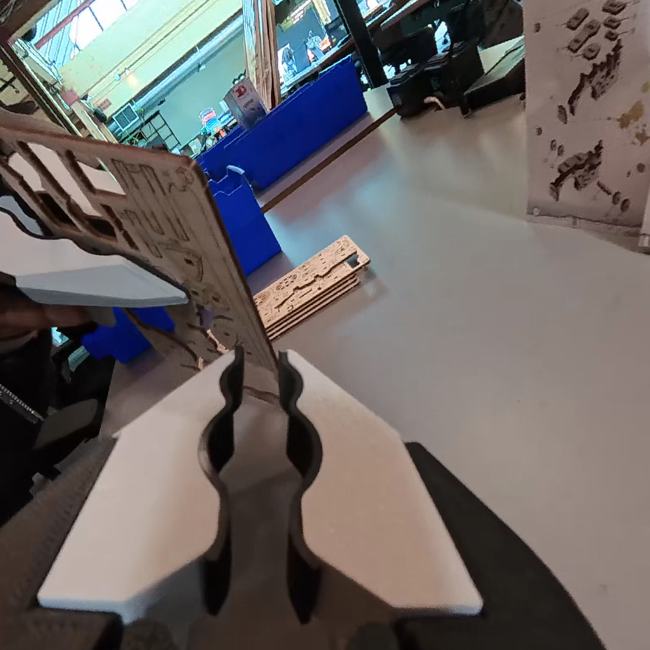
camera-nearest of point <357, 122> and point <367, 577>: point <367, 577>
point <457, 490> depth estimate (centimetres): 8.3
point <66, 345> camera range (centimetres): 100.8
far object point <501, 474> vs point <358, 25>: point <358, 25>
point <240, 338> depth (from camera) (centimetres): 17.8
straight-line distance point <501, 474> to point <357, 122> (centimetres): 91.8
